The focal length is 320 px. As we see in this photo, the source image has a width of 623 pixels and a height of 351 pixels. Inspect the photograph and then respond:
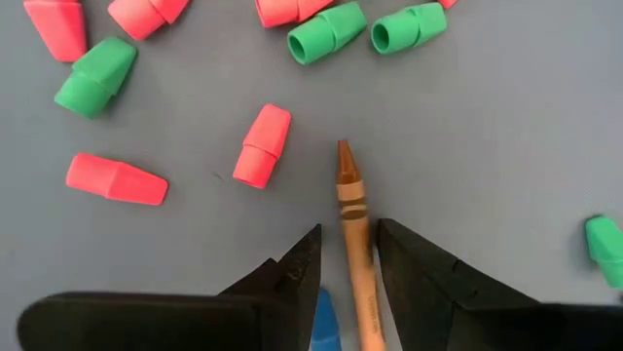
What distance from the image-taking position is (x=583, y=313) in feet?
0.111

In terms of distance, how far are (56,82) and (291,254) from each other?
0.286ft

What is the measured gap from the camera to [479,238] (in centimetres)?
11.4

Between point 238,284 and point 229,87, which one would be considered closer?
point 238,284

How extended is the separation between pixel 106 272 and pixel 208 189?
0.047 meters

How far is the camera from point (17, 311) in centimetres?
10.8

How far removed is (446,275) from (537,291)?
3.33 inches

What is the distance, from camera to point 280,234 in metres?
0.108

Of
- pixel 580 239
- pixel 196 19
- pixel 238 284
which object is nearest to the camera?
pixel 238 284

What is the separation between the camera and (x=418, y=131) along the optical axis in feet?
0.340

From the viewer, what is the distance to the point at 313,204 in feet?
0.351

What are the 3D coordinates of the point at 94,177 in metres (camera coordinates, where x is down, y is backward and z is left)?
(0.000, -0.091, 0.064)

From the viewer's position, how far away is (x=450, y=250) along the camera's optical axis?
0.115 m

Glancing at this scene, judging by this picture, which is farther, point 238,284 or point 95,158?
point 95,158

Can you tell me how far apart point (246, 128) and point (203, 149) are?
0.015 m

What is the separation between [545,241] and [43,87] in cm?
17.7

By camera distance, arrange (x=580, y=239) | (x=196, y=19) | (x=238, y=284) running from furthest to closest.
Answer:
(x=580, y=239), (x=196, y=19), (x=238, y=284)

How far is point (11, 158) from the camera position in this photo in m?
0.097

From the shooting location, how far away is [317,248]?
8.6cm

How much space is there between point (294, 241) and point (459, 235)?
6.0 cm

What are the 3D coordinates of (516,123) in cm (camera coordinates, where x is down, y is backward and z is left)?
(-1.9, -10.6, -6.9)

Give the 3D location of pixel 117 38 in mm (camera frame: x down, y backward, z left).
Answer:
(-41, -91, 58)
